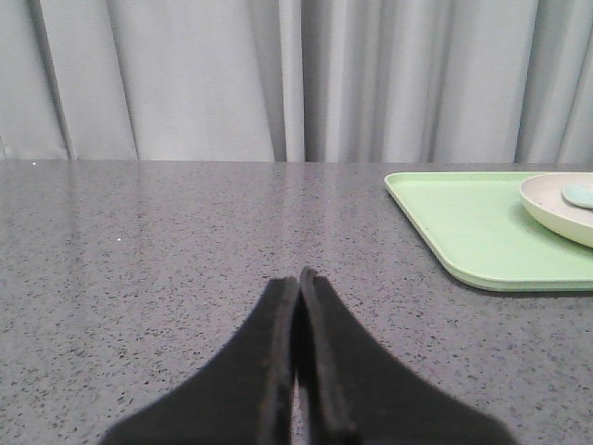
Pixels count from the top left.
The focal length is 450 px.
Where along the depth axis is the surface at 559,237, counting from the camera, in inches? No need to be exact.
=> 16
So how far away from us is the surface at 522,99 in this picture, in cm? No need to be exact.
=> 63
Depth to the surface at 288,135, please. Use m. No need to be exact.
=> 0.63
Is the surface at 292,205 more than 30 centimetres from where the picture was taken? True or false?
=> true
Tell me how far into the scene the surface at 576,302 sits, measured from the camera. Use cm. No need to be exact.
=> 31
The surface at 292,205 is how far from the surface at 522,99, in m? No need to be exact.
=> 0.38
